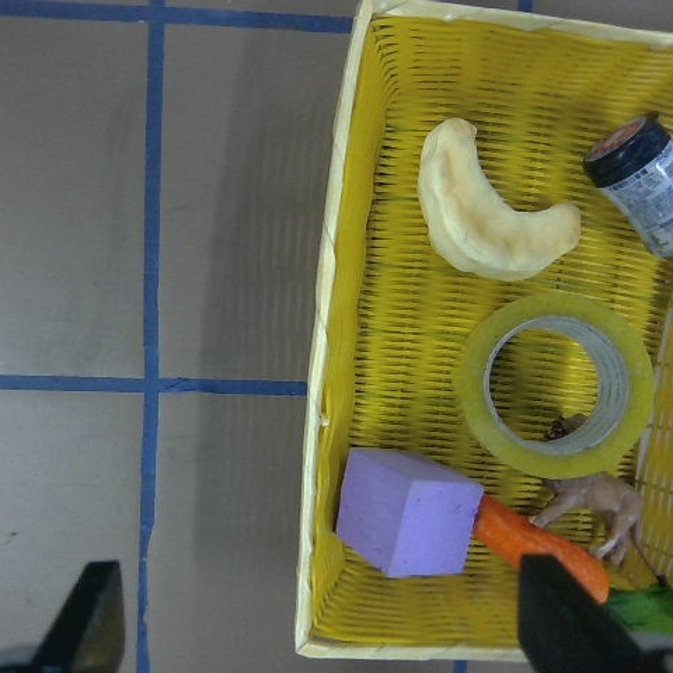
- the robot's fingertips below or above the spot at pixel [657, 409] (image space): below
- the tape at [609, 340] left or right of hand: right
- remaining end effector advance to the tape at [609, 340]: 22.6 cm
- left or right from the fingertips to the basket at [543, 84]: right
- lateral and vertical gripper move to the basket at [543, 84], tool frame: 15.9 cm right and 19.1 cm up
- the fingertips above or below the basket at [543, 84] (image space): below
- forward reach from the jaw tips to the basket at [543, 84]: 27.1 cm
